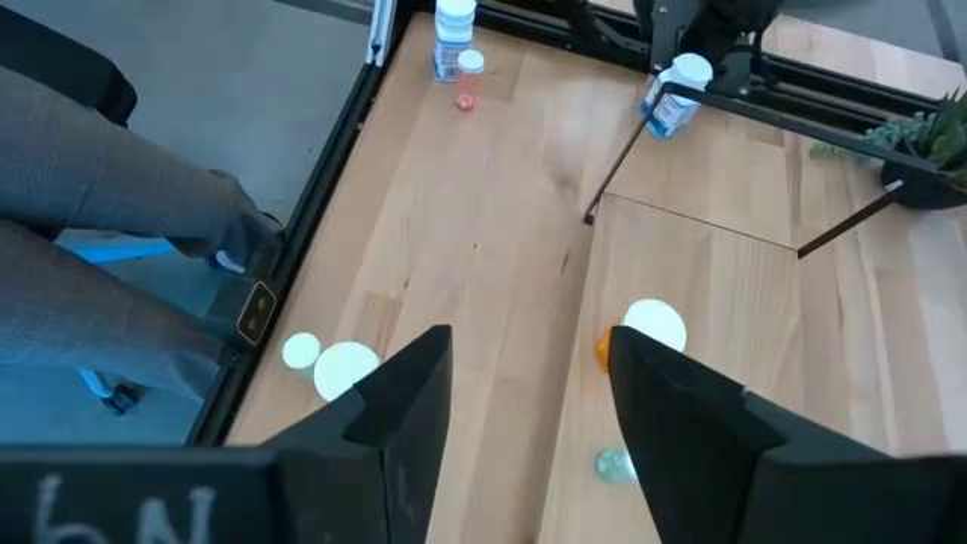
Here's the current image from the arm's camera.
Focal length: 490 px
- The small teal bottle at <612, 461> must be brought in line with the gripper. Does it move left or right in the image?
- left
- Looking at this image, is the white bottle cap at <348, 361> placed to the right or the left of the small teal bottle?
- left
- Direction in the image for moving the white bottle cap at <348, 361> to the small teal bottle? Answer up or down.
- down
